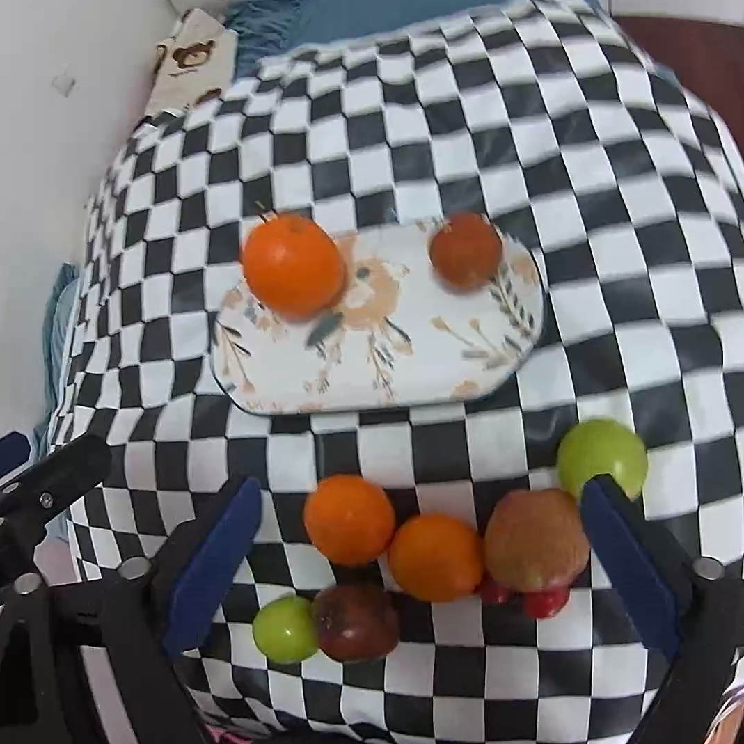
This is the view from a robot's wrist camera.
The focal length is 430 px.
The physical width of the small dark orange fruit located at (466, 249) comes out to 0.055 m.
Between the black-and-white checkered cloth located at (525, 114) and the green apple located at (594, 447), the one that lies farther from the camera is the black-and-white checkered cloth.
